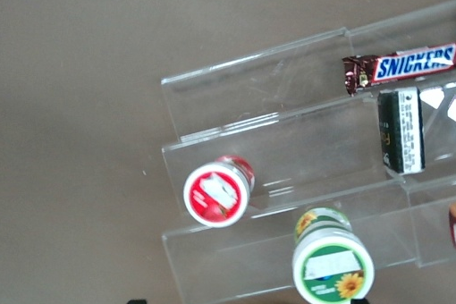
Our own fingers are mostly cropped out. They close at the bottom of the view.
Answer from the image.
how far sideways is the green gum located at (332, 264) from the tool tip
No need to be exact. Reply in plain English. For the fingers to line up with the green gum located at (332, 264), the hand should shift 0.05 meters right.
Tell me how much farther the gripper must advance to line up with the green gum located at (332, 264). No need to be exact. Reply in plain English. Only counting the approach direction, the green gum located at (332, 264) is forward of the fingertip plane by 0.08 meters.
